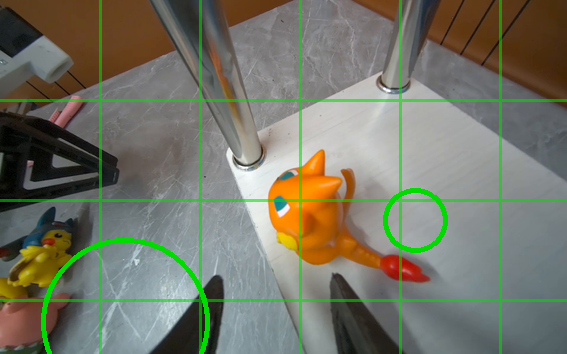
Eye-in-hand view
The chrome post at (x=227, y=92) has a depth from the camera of 12.0 cm.
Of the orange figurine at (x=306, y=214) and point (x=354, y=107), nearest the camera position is the orange figurine at (x=306, y=214).
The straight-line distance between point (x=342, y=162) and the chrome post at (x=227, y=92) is 10.1 cm.
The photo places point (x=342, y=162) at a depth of 16.3 cm.
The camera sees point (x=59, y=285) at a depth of 21.5 cm.
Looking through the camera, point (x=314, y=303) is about 11.8 cm away.
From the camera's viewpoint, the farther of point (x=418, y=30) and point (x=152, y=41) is point (x=152, y=41).
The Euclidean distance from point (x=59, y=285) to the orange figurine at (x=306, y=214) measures 29.5 cm.
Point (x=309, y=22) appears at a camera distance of 41.6 cm.
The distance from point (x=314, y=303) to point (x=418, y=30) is 20.3 cm.
